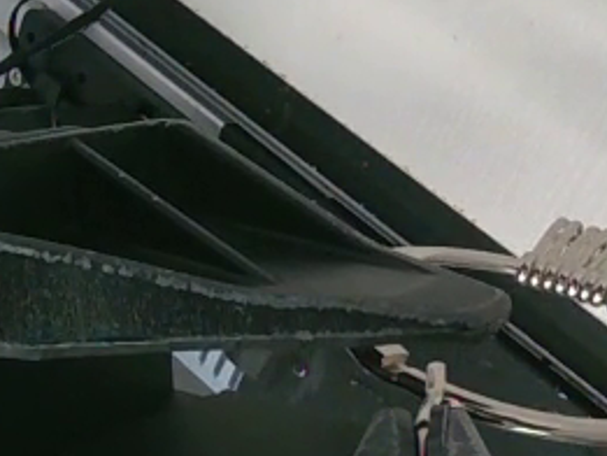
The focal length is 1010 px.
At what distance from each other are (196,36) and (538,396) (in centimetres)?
23.4

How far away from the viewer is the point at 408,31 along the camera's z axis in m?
0.423

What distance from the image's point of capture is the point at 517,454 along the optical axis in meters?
0.427

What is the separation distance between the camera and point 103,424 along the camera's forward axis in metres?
0.197

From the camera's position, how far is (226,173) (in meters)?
0.189

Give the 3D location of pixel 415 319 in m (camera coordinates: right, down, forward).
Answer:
(0.018, 0.014, 0.153)

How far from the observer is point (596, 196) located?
15.17 inches

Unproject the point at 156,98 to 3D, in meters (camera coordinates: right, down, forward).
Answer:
(-0.070, -0.063, 0.513)

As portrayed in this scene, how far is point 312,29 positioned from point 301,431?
290 millimetres

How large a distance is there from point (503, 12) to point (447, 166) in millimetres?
67

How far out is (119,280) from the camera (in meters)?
0.151

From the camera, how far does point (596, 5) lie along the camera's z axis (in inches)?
14.72

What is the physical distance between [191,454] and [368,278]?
0.162ft

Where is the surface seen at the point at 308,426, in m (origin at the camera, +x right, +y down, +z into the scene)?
(0.001, 0.038, 0.192)

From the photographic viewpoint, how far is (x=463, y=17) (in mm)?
408

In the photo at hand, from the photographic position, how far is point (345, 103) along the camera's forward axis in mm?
448
